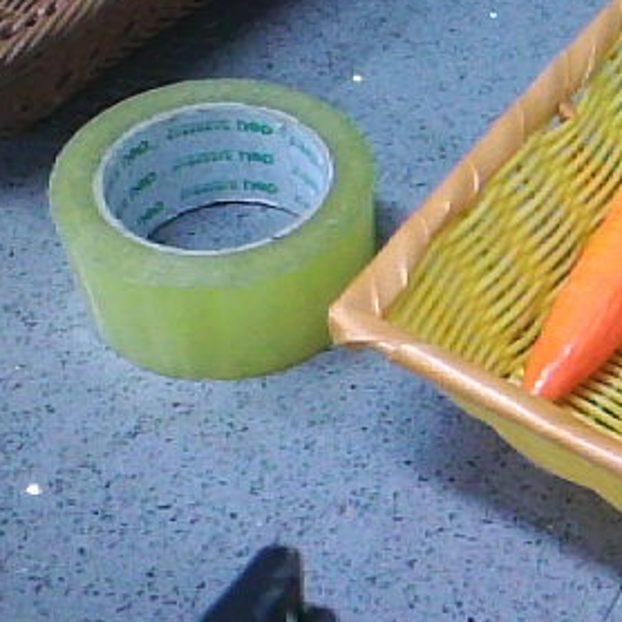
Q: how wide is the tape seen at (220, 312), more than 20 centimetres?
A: no
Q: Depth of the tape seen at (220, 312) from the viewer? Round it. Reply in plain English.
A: 36 centimetres.
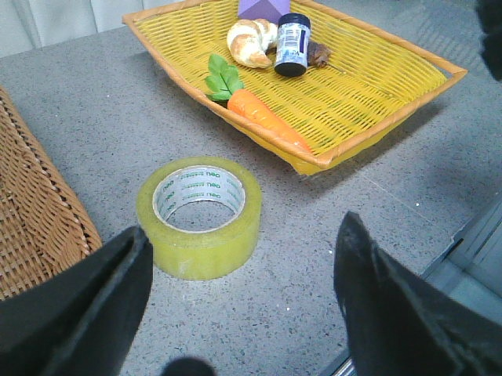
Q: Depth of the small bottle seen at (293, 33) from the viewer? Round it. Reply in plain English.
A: 54 centimetres.
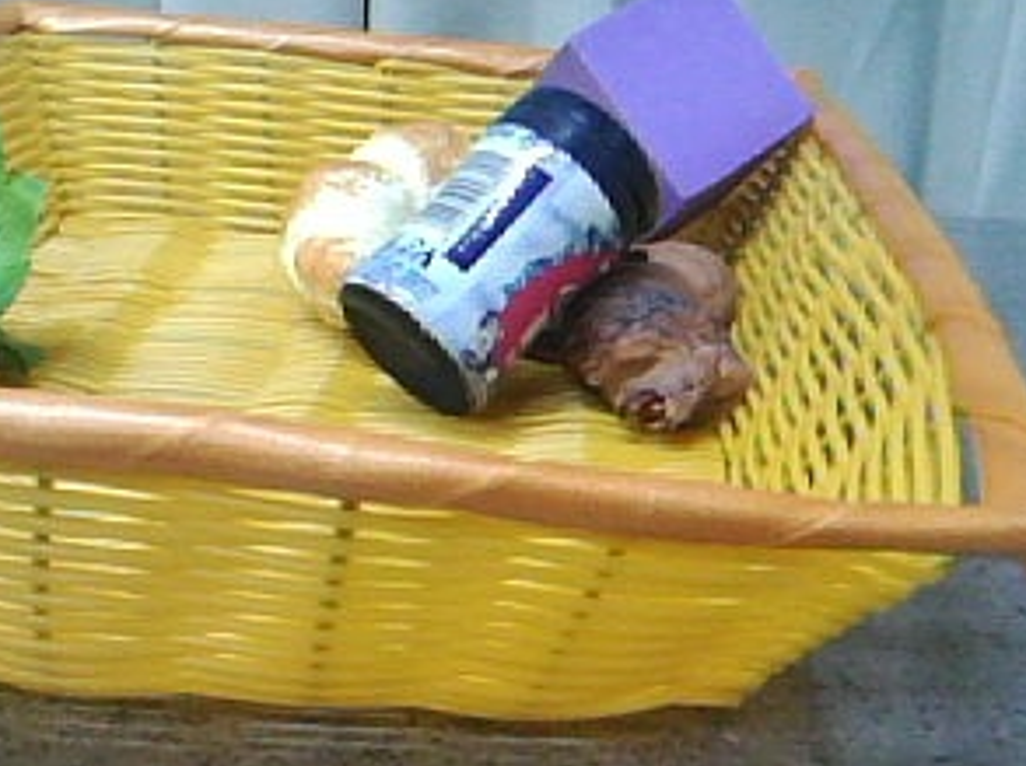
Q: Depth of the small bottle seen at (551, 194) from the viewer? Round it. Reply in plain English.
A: 43 centimetres.
